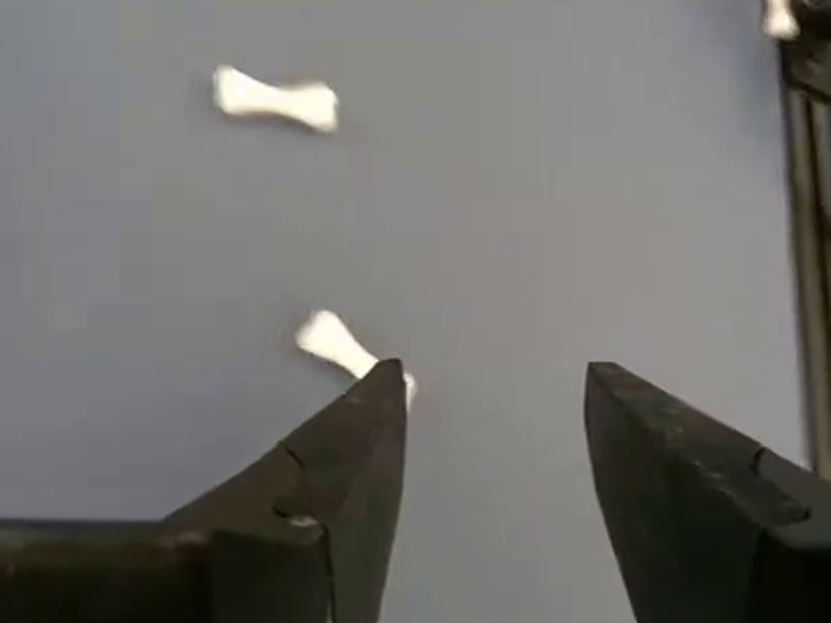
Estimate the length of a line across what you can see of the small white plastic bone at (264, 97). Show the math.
True span ~ 2.6 cm
Edges: (215, 88), (336, 110)
Span in the image = sqrt((336 - 215)**2 + (110 - 88)**2) = 123 px
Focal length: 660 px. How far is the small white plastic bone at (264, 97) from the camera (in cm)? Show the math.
Distance from the camera = focal length * true span / span in the image = 660 * 2.6 / 123 = 14.0 cm
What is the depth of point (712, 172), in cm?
19.6
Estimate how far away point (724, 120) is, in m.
0.206
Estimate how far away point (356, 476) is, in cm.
6.7
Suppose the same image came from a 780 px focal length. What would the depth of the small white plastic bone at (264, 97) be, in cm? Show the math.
Distance from the camera = focal length * true span / span in the image = 780 * 2.6 / 123 = 16.5 cm
